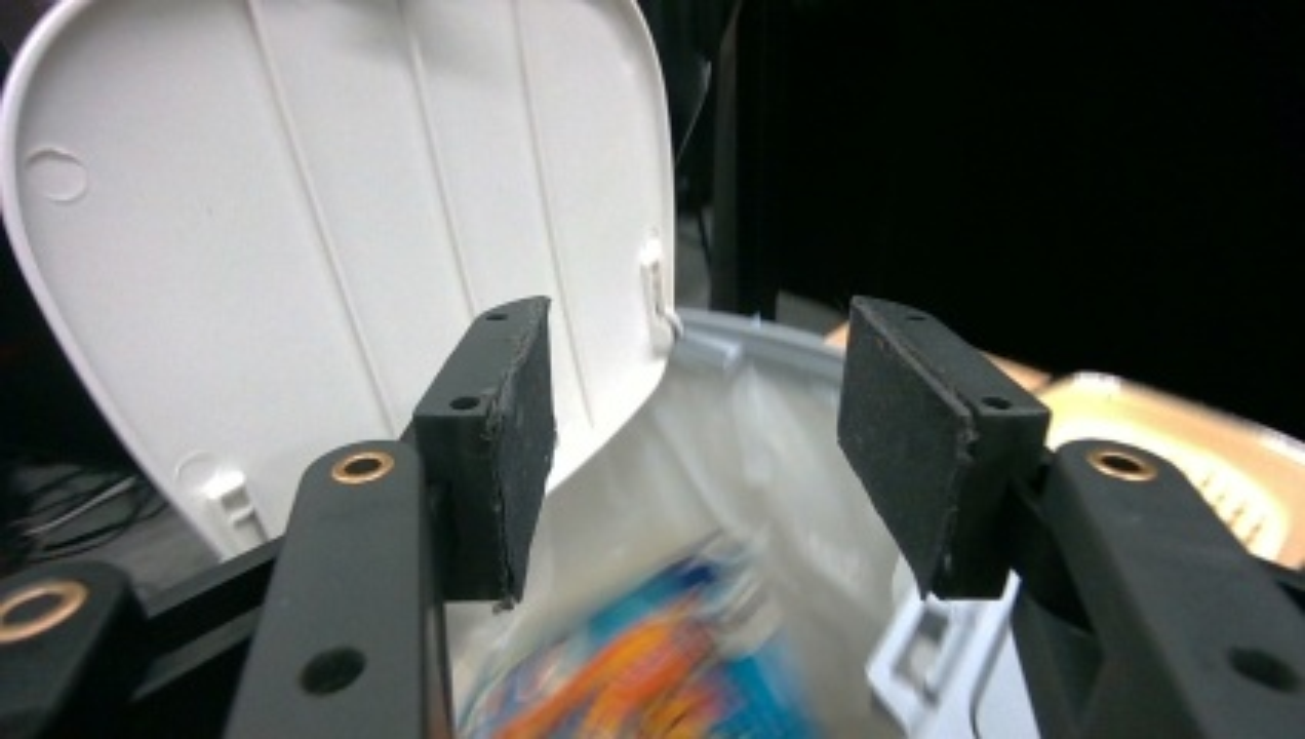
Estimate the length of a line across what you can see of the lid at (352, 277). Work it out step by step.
Real span: about 16.8 cm
Edge pixels: (29, 277), (669, 277)
Span in pixels = 669 - 29 = 640 px
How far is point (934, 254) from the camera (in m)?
1.264
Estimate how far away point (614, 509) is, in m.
0.286
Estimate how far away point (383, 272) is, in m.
0.161
